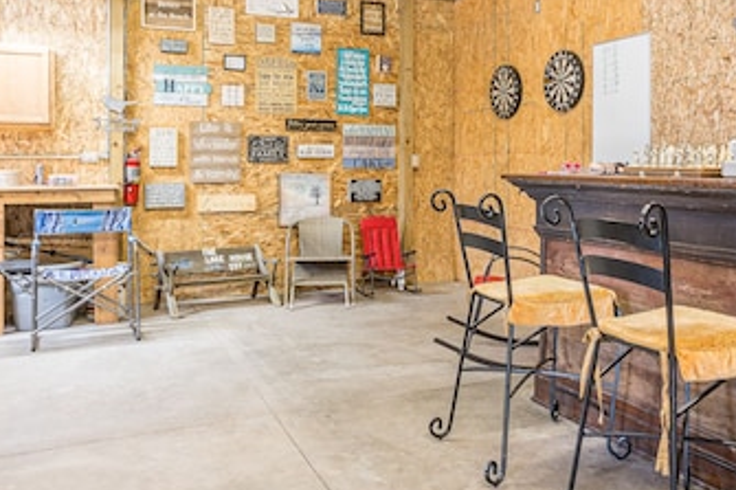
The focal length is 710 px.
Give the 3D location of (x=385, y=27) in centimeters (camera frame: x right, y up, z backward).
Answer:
(19, 222, -701)

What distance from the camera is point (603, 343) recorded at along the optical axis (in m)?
3.11

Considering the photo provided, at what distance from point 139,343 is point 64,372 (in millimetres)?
700

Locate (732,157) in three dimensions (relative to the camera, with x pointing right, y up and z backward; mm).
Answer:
(1384, 331, -2536)

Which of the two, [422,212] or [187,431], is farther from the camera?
[422,212]

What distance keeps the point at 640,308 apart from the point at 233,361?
102 inches

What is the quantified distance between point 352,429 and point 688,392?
149 cm

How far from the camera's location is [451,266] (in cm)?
750

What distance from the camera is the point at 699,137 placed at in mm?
4341

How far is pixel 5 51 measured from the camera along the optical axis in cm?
578

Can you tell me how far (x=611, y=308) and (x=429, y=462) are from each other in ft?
3.16

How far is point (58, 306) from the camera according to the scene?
5.56 metres

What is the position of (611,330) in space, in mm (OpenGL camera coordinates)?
(777, -268, -2218)

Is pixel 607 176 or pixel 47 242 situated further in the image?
pixel 47 242

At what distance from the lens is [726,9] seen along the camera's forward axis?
4.06 metres

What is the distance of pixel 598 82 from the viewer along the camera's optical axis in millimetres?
5237

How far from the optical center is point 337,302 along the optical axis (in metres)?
6.36

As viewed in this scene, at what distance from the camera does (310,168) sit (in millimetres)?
6925

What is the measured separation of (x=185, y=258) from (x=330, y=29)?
8.37ft

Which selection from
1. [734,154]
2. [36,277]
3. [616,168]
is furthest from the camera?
[36,277]

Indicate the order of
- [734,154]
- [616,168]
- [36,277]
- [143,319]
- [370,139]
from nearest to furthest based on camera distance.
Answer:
[734,154], [616,168], [36,277], [143,319], [370,139]

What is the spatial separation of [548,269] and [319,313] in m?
2.75

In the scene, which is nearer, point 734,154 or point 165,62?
point 734,154
